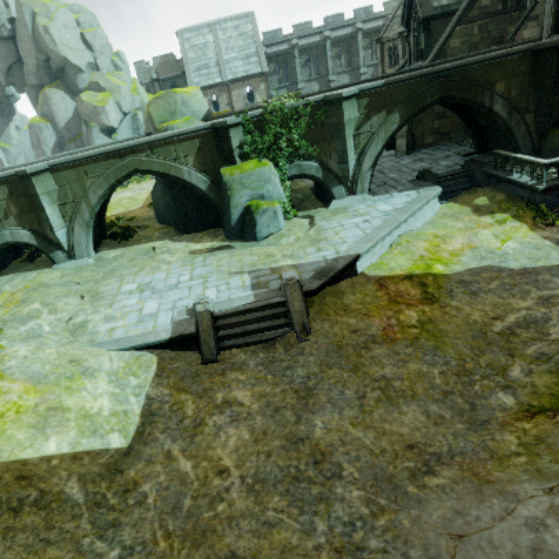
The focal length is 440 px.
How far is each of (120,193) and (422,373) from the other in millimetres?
32425

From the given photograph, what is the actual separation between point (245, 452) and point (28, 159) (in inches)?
2779

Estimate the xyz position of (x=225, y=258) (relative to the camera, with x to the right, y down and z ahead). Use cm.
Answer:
(-240, -84, 1882)

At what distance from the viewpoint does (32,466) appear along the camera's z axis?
9.08 meters

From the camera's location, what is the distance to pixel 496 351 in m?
12.6

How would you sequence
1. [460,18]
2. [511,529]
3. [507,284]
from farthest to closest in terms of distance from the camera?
[460,18]
[507,284]
[511,529]

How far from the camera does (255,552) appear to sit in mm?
7670

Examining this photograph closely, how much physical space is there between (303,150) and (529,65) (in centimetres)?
1048

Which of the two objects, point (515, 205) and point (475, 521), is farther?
point (515, 205)

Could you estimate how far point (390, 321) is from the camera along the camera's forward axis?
13.7 metres

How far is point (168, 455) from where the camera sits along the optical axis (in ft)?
33.0

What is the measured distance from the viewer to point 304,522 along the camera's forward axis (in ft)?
27.0

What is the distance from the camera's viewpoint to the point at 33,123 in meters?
47.4

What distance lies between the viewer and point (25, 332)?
14571 millimetres

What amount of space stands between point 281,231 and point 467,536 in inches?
568

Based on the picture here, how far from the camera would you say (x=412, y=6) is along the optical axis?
96.6 feet

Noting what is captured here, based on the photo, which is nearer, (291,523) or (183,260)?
(291,523)

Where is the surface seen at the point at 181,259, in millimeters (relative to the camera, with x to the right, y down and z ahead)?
(-4507, -829, 19689)

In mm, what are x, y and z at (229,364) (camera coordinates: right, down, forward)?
(-1543, 2573, 12918)

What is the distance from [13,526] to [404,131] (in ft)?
93.7

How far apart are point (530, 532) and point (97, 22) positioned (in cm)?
5890

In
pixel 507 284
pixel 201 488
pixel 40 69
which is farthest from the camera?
pixel 40 69

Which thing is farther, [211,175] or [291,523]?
[211,175]
